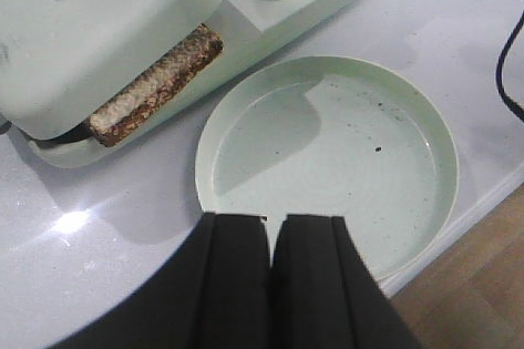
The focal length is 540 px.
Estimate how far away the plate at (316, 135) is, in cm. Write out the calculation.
Real size ~ 18.2 cm
Edge pixels: (212, 113), (453, 199)
Apparent size = sqrt((453 - 212)**2 + (199 - 113)**2) = 256 px
Distance from the camera = focal length * real size / apparent size = 540 * 18.2 / 256 = 38.4 cm
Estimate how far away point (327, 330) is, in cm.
7.9
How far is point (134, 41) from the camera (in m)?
0.33
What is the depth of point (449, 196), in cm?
37.0
